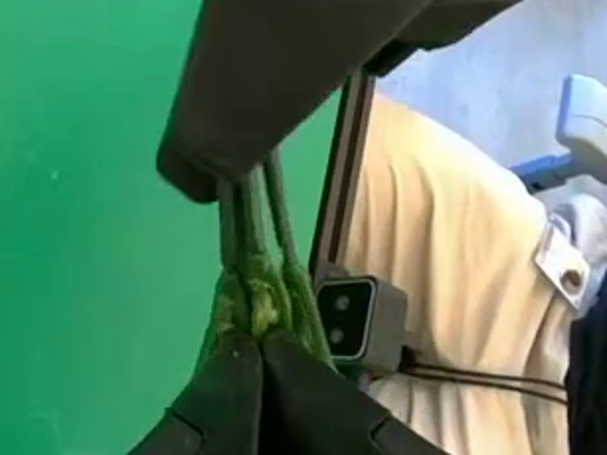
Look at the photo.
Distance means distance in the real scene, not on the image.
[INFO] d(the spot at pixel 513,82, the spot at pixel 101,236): 170 cm
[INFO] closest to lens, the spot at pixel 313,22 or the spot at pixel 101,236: the spot at pixel 313,22
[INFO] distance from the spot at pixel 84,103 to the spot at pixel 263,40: 26 cm
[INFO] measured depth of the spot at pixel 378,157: 63 cm
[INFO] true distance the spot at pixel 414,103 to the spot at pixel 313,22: 154 cm
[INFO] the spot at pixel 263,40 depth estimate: 8 cm
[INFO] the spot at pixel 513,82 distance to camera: 184 cm
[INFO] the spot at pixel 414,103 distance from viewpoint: 158 cm
